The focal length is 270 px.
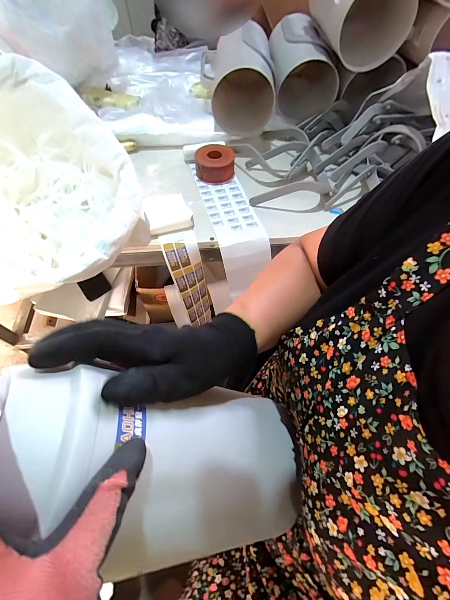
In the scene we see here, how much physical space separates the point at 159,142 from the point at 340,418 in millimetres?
814

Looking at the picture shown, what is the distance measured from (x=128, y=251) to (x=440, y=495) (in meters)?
0.578

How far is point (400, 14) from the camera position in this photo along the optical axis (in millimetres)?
542

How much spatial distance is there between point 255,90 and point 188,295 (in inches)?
25.23

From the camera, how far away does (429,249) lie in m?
0.175

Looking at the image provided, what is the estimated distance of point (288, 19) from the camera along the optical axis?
0.694 metres

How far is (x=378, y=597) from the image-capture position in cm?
16.3

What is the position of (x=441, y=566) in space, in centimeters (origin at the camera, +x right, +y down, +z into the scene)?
(11.2, 13.7, 13.8)

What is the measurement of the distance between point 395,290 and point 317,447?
5.60 inches

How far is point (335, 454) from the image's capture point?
0.205 metres

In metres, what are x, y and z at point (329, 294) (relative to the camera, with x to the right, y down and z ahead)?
(0.101, -0.006, 0.261)

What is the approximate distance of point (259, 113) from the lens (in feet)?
2.705

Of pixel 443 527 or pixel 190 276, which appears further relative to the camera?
pixel 190 276

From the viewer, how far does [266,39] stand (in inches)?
30.16

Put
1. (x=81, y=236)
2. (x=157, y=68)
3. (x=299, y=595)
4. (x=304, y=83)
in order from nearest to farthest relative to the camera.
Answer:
(x=299, y=595) < (x=81, y=236) < (x=304, y=83) < (x=157, y=68)

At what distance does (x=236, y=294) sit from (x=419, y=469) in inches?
19.33

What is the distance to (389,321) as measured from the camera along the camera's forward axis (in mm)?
193

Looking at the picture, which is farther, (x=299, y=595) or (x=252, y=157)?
(x=252, y=157)

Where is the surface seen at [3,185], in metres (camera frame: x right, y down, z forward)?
(-0.418, -0.215, 0.505)

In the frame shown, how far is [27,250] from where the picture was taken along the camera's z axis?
0.491 m

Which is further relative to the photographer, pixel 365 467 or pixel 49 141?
pixel 49 141

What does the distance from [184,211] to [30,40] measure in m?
0.585

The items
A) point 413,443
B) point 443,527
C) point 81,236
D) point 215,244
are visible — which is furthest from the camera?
point 215,244
